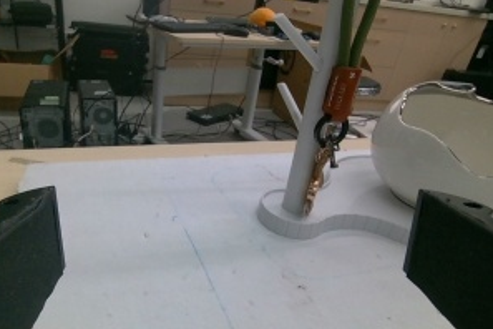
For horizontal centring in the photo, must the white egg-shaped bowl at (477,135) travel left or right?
left
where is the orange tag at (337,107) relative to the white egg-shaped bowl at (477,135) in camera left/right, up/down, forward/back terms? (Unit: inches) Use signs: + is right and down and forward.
(-7.0, -0.2, -4.0)
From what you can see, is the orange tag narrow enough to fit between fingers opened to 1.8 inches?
yes
